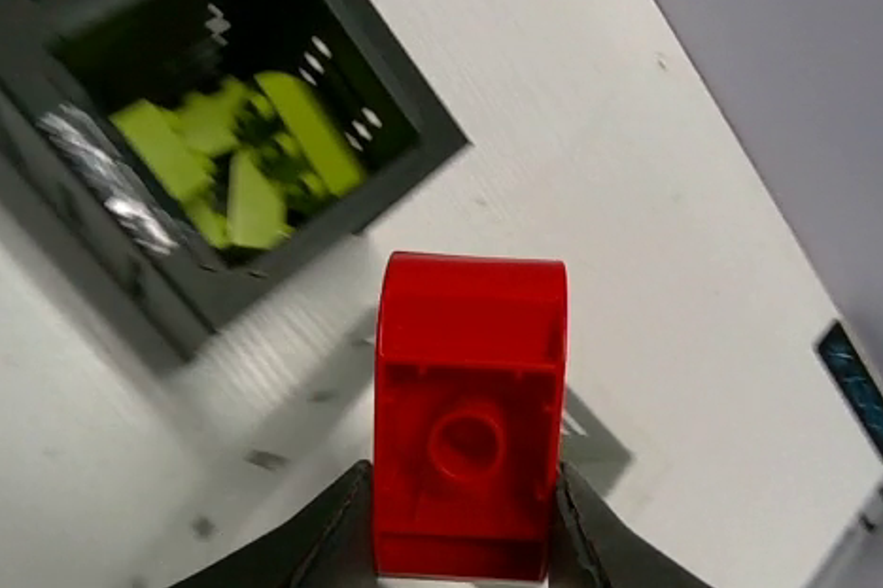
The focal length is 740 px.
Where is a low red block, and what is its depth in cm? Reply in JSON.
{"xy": [471, 328], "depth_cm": 12.3}
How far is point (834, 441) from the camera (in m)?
0.505
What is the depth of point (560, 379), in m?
0.123
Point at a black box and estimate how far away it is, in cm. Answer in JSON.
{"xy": [169, 16], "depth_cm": 22.3}
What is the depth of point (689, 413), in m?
0.450
